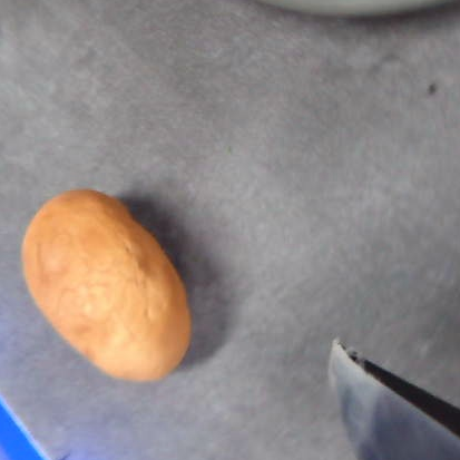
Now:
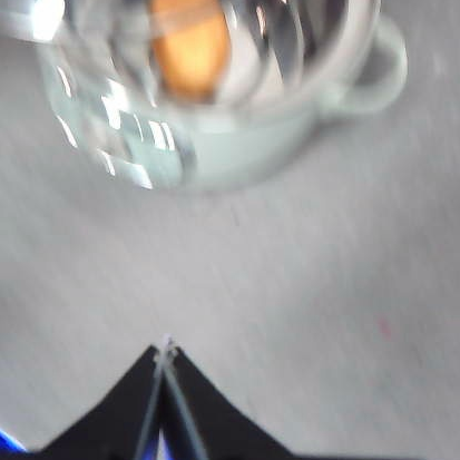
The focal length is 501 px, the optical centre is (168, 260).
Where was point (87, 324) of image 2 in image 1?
hidden
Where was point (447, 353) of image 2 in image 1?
out of view
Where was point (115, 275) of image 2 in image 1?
[200, 186]
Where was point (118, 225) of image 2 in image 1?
[217, 103]
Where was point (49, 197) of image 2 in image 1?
[116, 54]
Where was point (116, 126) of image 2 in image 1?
out of view
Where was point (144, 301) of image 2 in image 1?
[242, 234]
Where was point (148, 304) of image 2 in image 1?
[249, 240]
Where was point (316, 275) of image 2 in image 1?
out of view
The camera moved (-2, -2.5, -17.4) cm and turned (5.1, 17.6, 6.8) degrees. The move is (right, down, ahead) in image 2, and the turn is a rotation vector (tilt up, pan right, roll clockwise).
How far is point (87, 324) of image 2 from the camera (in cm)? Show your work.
Same point in image 1: hidden, so can't triangulate
Estimated depth ≈ 41.4 cm
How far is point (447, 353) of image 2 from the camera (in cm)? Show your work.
Same point in image 1: out of view, so can't triangulate
Estimated depth ≈ 42.9 cm
